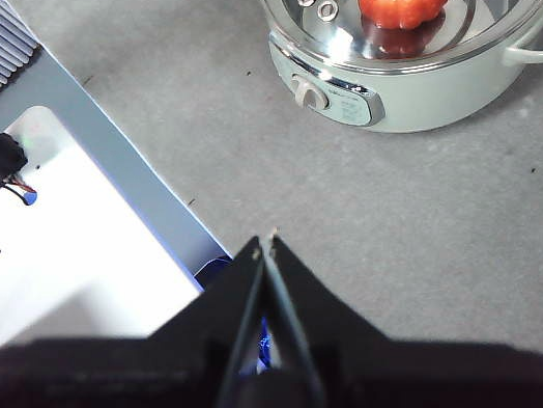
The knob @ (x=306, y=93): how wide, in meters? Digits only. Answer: 0.032
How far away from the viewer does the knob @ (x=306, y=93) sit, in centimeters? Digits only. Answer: 39.4
